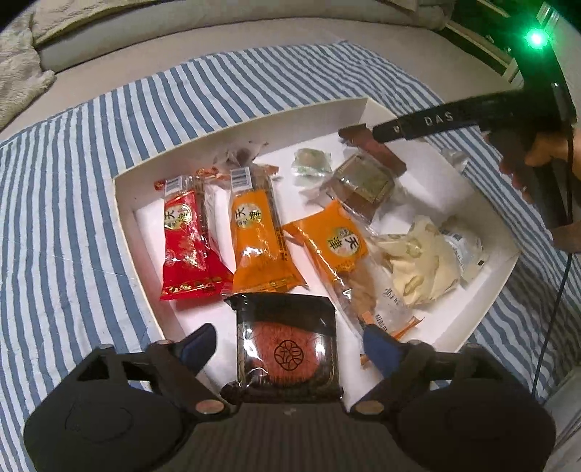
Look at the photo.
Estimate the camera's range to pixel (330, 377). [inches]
6.4
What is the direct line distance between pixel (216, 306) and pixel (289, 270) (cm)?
6.5
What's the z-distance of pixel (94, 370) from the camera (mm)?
72
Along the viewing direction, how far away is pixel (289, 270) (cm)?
20.3
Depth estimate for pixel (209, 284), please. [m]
0.188
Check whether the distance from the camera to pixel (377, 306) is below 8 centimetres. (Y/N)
N
